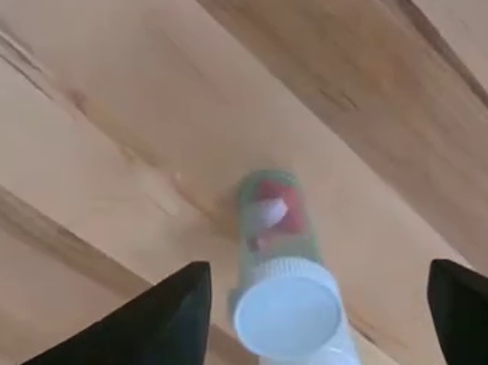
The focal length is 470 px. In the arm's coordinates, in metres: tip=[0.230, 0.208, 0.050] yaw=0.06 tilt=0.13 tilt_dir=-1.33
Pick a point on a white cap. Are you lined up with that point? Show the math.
White cap: pixel (287, 309)
Where the gripper would land: (328, 276)
Error right in the image ≈ -0.010 m
Error up in the image ≈ -0.005 m
Image right, in the arm's axes = (cos(yaw), sin(yaw)) = (cos(0.06), sin(0.06)) = (0.998, 0.060)
Image up, in the arm's axes = (-sin(yaw), cos(yaw)) = (-0.060, 0.998)
Move = error right * image right + error up * image up = -0.010 * (0.998, 0.060) + (-0.005) * (-0.060, 0.998) = (-0.010, -0.006) m
New position = tip + move = (0.230, 0.208) + (-0.010, -0.006) = (0.220, 0.202) m
Length of the move = sqrt((-0.010)^2 + (-0.006)^2) = 0.012 m
Lined up (within 0.02 m)? 0.012 < 0.02, so yes
